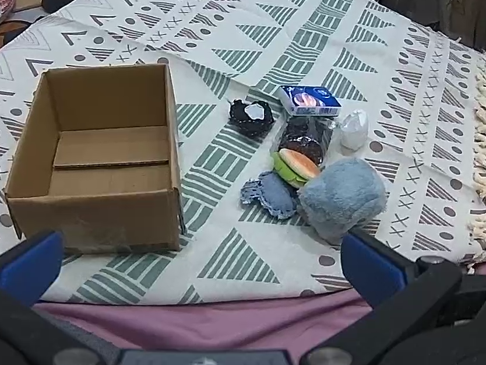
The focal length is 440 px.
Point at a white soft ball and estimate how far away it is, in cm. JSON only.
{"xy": [354, 129], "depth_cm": 50.3}
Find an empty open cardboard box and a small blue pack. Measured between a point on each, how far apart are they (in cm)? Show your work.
Empty open cardboard box: at (97, 158), depth ≈ 51.0 cm
Small blue pack: at (310, 99), depth ≈ 54.4 cm
Offset across the image ≈ 27.3 cm
Depth offset = 54.4 − 51.0 = 3.4 cm
Distance = √(offset across the image² + depth offset²) = √(27.3² + 3.4²) = 27.5 cm
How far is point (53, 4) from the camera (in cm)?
152.3
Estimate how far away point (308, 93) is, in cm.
55.5
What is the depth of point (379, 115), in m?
0.586
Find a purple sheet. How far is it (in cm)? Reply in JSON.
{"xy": [208, 318], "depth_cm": 37.7}
